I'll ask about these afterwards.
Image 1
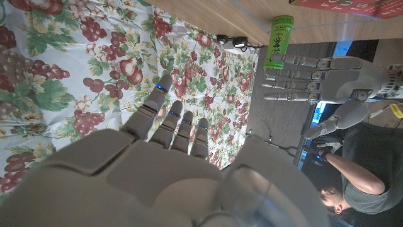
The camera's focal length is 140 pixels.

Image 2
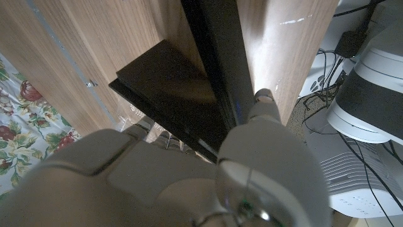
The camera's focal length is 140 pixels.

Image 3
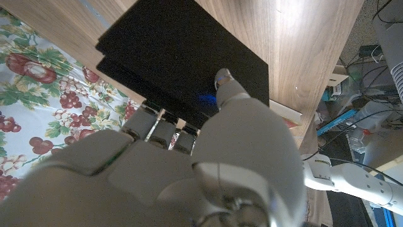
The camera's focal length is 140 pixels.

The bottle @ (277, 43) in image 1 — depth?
481mm
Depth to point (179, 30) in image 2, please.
210mm
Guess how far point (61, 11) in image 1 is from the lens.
353mm
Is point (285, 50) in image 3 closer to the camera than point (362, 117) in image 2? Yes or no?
yes
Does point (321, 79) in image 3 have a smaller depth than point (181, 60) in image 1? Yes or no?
yes
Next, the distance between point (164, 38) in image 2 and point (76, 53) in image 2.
224mm
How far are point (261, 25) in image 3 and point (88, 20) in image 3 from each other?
394mm
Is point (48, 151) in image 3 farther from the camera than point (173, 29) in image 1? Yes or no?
no
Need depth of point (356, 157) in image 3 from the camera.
1635mm
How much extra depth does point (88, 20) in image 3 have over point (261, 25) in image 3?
76mm
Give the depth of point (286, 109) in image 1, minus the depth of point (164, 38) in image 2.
1722mm
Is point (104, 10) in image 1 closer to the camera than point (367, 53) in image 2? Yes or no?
no
